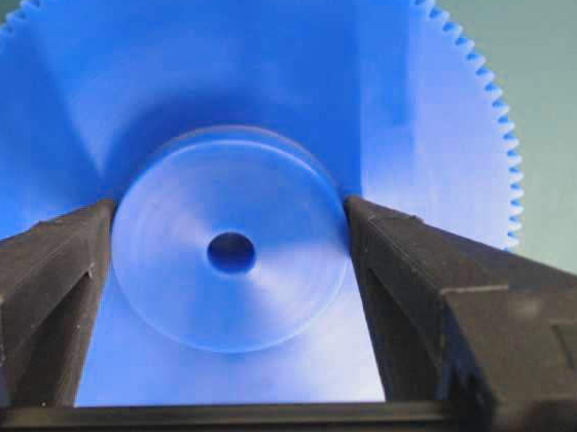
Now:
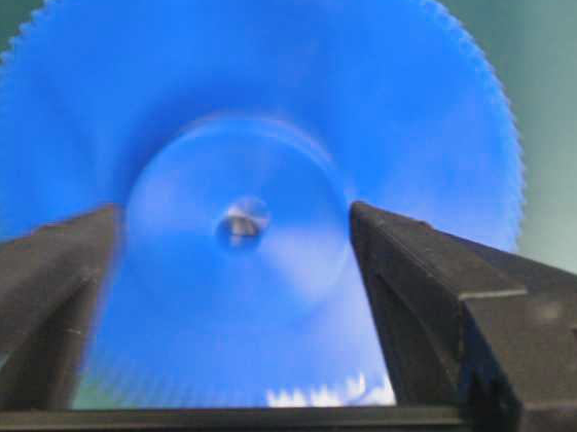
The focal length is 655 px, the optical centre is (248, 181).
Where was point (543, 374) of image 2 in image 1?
on the gripper
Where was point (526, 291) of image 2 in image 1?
on the gripper
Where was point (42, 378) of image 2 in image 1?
on the gripper
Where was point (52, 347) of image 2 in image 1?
on the gripper
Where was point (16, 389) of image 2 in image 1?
on the gripper
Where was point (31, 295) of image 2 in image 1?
on the gripper
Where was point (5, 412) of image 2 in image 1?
on the gripper
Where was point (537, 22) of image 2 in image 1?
out of view
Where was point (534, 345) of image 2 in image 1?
on the gripper
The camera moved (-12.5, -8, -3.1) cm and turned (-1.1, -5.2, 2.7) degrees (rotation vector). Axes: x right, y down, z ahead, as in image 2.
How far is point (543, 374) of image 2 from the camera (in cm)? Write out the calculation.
Match in image 1: it moves with the camera, so can't triangulate
Depth by eye ≈ 8.6 cm
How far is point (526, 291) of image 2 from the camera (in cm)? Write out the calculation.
Match in image 1: it moves with the camera, so can't triangulate
Depth by eye ≈ 9.6 cm
